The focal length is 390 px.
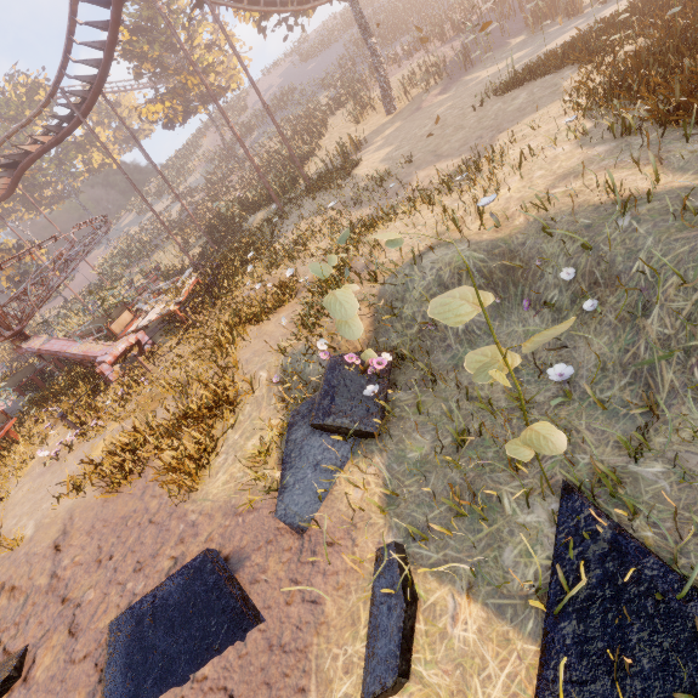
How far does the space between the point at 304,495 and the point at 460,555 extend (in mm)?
1815

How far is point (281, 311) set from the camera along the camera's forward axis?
30.9ft

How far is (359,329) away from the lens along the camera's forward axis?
4.48m

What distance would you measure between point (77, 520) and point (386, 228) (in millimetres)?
7637

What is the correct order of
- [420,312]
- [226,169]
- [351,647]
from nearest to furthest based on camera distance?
[351,647], [420,312], [226,169]

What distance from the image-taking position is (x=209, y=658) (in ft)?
11.6

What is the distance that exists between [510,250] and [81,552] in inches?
285

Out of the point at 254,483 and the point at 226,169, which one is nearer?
the point at 254,483

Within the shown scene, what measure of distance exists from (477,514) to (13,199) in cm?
6502

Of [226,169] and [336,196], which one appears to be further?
[226,169]

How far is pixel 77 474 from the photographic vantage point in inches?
290

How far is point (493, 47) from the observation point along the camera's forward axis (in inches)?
839

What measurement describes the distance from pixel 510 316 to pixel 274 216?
1301cm

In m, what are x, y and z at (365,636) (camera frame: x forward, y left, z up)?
(3.06, -0.13, -2.21)

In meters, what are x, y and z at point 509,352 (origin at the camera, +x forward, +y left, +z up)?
(2.62, -1.06, -0.02)

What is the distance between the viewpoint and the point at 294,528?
163 inches

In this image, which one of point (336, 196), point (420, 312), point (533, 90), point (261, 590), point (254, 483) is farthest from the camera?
point (336, 196)

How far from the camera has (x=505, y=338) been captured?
482cm

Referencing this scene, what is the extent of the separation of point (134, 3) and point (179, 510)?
41333 millimetres

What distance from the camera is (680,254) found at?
3.15m

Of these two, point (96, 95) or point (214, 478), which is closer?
point (214, 478)

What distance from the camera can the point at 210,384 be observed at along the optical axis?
268 inches

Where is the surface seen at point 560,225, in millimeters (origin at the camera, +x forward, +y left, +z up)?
(4307, -2327, 1372)
